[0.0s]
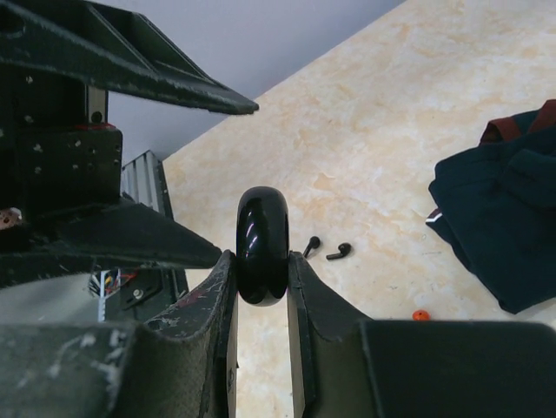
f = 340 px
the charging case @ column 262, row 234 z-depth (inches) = 4.8
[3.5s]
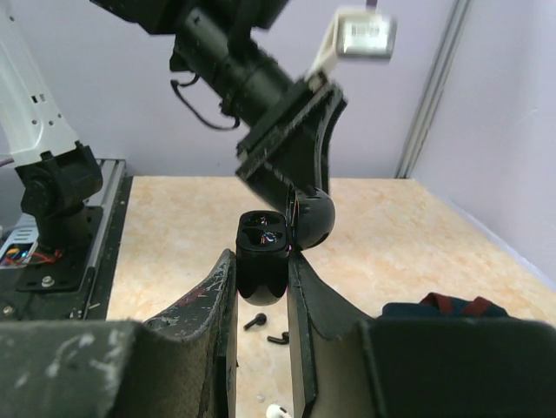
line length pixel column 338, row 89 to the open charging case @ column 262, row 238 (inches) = 5.9
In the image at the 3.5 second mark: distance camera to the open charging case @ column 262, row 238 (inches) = 5.2
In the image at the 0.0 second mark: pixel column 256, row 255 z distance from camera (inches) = 4.7
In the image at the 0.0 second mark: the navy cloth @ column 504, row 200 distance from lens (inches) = 12.4
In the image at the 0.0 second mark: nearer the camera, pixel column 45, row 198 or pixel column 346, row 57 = pixel column 45, row 198
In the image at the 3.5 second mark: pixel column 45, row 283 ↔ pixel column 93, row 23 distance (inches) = 19.0
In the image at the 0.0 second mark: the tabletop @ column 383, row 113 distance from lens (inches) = 20.8
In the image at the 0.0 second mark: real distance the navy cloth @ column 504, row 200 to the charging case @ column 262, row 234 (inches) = 11.5
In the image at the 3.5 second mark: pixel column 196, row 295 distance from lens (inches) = 3.7
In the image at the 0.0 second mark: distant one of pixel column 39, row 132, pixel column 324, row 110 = pixel column 324, row 110
